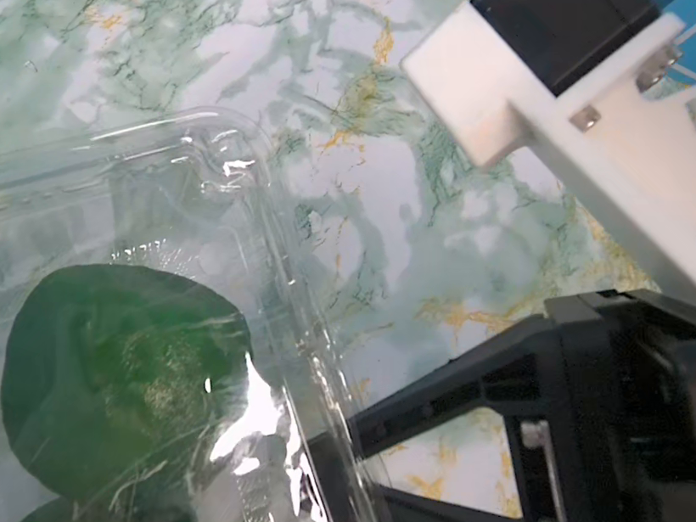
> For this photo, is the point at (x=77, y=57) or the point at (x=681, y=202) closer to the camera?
The point at (x=681, y=202).
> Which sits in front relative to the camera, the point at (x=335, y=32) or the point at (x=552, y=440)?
The point at (x=552, y=440).
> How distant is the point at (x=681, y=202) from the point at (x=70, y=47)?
28.2 cm.
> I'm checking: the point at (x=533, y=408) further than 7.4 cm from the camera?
Yes.
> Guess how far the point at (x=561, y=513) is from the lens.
13.0 cm.
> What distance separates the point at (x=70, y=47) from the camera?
28.7 cm.
